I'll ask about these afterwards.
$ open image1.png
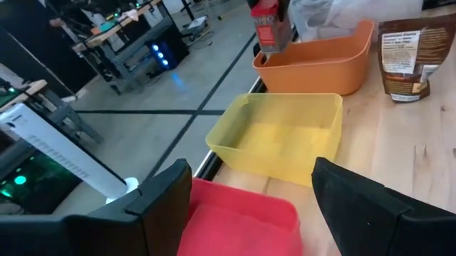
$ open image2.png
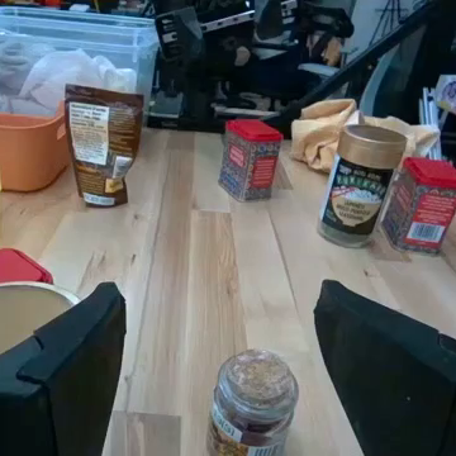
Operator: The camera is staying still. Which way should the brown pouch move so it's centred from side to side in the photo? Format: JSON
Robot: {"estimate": "right"}
